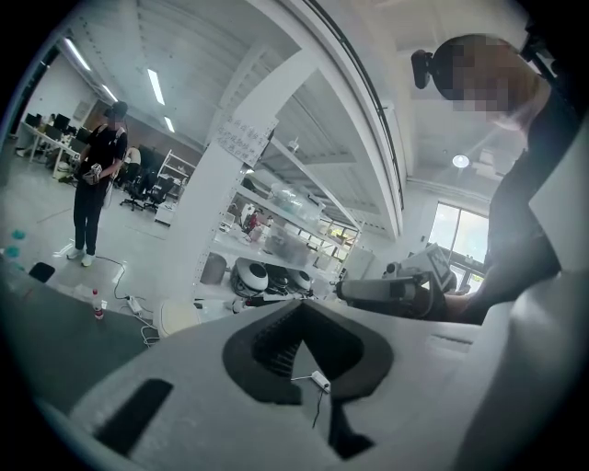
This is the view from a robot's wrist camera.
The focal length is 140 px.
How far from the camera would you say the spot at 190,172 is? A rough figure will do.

about 3.9 meters

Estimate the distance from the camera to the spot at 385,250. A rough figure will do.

about 4.2 meters

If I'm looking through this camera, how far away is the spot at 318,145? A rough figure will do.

about 2.2 meters

